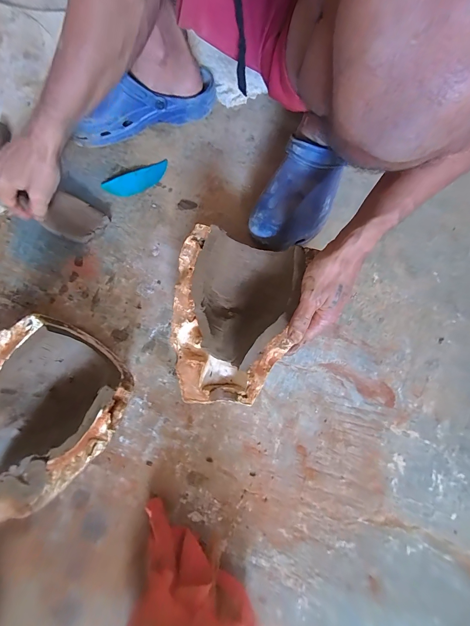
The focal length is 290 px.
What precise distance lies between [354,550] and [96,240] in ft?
1.950

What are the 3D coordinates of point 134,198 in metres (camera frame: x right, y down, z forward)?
(-0.176, -0.199, 0.504)

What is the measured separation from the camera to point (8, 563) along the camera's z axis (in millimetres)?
378

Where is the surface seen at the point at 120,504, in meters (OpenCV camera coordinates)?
(-0.159, 0.264, 0.399)

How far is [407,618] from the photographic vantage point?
0.370 m

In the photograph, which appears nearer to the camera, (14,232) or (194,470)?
(194,470)

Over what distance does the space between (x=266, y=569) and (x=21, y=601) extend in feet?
1.035

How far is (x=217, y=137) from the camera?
53.2cm

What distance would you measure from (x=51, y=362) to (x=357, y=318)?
17.92 inches

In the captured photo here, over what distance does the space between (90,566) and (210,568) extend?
177mm

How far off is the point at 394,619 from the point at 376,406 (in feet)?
0.857

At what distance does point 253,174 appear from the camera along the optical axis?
517 mm

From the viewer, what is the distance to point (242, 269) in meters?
0.436

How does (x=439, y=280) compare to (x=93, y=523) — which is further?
(x=439, y=280)

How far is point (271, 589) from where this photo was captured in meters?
0.374

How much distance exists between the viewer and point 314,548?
388 millimetres

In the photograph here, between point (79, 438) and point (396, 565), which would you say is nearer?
point (79, 438)

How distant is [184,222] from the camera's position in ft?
1.622

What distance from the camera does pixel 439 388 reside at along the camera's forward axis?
43.5 cm

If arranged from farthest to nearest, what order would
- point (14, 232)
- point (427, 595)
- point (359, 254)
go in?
point (14, 232)
point (427, 595)
point (359, 254)

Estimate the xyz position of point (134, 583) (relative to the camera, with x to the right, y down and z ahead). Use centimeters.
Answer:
(-12.9, 34.8, 37.2)

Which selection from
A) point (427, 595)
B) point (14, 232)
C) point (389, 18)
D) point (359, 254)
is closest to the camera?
point (389, 18)

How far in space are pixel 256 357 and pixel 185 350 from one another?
0.322 feet
